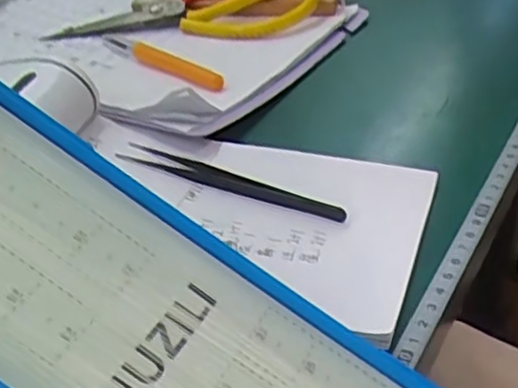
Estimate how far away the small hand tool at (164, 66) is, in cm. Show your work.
Edge pixels: (104, 38), (223, 86)
True size parallel to the image plane ≈ 8.6 cm
Size in pixels = √((223 - 104)² + (86 - 38)²) = 128 px
Focal length ≈ 670 px
Depth = focal length × true size / size in pixels = 670 × 8.6 / 128 = 45.0 cm
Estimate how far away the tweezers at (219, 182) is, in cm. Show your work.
Edge pixels: (132, 146), (346, 217)
True size parallel to the image plane ≈ 11.5 cm
Size in pixels = √((346 - 132)² + (217 - 146)²) = 225 px
Depth = focal length × true size / size in pixels = 670 × 11.5 / 225 = 34.2 cm
